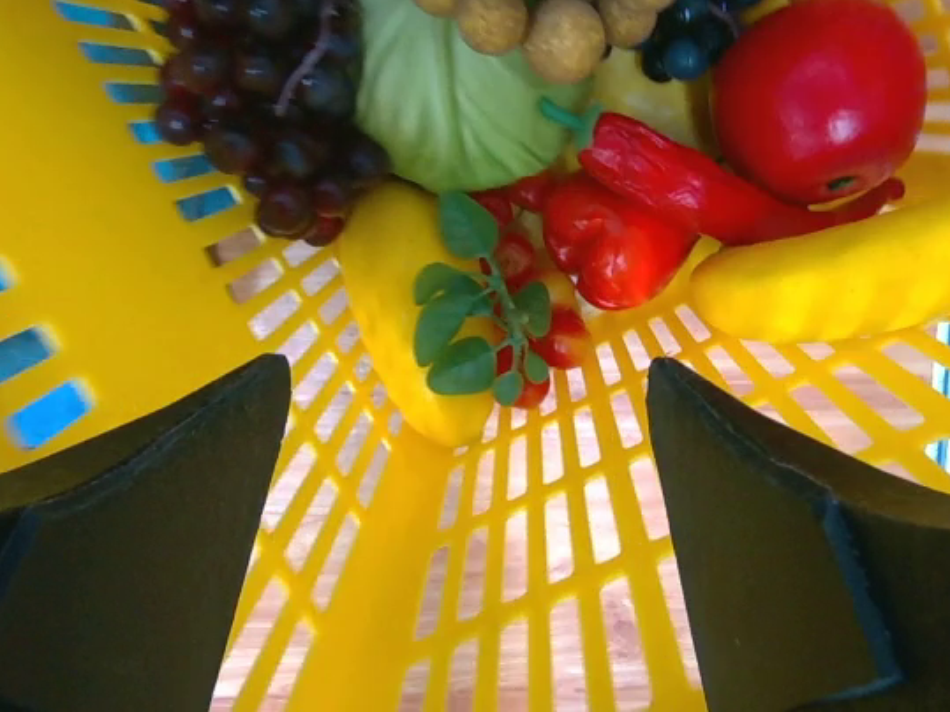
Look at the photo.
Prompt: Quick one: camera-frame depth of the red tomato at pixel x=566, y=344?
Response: 294 millimetres

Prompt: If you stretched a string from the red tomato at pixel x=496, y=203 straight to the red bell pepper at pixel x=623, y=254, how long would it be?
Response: 62 millimetres

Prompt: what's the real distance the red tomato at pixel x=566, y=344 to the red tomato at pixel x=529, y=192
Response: 70 millimetres

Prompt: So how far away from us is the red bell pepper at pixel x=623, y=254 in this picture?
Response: 278 millimetres

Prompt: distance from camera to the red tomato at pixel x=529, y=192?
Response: 307 millimetres

